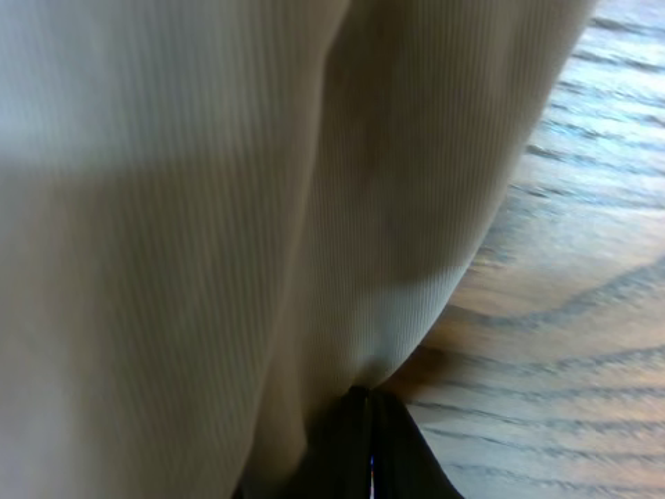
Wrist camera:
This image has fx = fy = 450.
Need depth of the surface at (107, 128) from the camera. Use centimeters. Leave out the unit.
7.9

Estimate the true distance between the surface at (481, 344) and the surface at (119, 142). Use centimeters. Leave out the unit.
7.7

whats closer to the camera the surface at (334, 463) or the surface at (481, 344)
surface at (334, 463)

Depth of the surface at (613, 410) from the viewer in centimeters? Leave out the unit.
8.7

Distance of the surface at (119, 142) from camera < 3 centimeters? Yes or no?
no

